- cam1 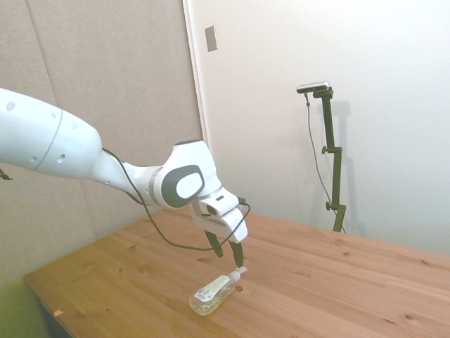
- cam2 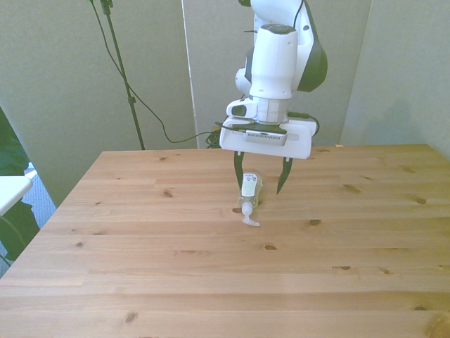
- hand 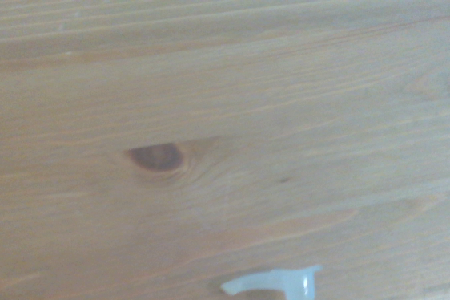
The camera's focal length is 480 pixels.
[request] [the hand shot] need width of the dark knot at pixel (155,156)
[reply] Maybe 13 mm.
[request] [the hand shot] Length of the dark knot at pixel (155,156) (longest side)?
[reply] Estimated 24 mm.
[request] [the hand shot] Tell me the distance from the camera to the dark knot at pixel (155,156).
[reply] About 238 mm.
